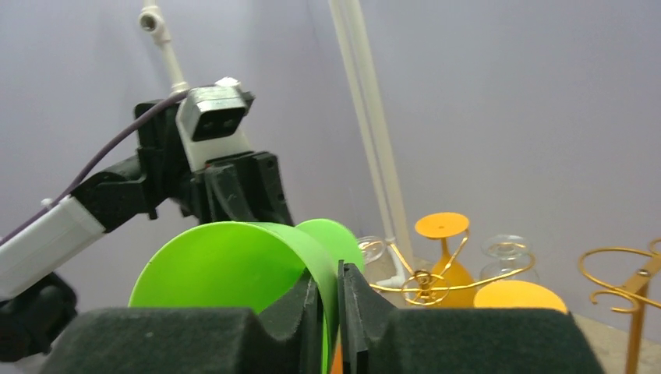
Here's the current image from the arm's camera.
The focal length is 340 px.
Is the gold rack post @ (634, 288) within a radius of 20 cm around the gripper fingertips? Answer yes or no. No.
